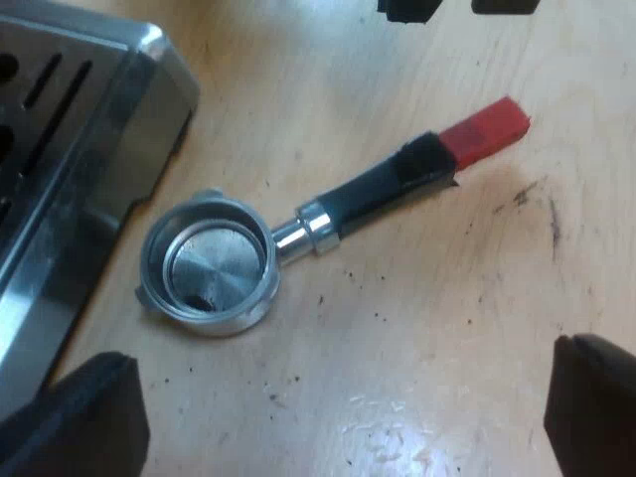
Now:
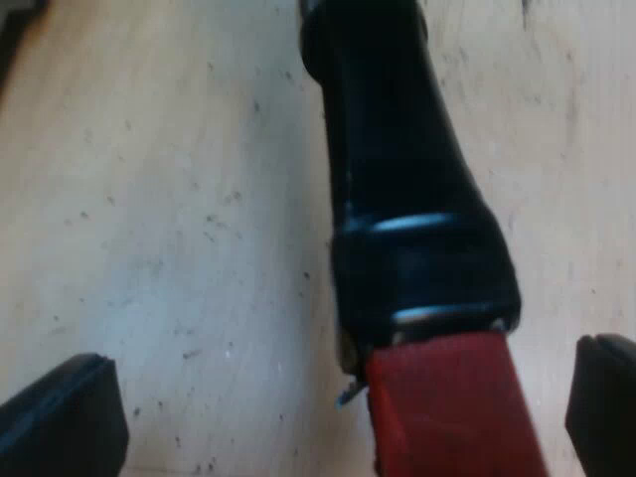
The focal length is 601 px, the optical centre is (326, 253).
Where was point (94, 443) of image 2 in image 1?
on the gripper
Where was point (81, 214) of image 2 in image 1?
[164, 378]
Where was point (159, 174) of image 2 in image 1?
[233, 350]
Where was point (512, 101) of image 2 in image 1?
[539, 325]
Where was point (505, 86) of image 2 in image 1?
[534, 310]
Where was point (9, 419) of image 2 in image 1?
on the gripper
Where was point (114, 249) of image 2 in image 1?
[188, 415]
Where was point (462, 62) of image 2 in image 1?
[499, 283]
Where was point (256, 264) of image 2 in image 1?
[307, 445]
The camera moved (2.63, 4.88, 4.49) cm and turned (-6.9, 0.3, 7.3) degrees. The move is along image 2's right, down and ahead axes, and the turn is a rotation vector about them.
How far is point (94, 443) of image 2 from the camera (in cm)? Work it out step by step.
Match in image 1: it moves with the camera, so can't triangulate
Depth ~ 10.7 cm
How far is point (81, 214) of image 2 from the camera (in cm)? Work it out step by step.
Match in image 1: (164, 378)
Lens distortion: small
Corrected for the turn = (164, 378) rotated by (6.9, -0.3, -7.3) degrees = (176, 324)
Parallax in y = 324 - 214 = 110 px
Pixels from centre = 324 - 253 = 71 px
Depth = (focal length * move down - pixels from centre * move ahead) / parallax = (601 * 4.88 - 71 * 4.49) / 110 = (2932.88 - 318.79) / 110 = 2614.09 / 110 = 23.8 cm
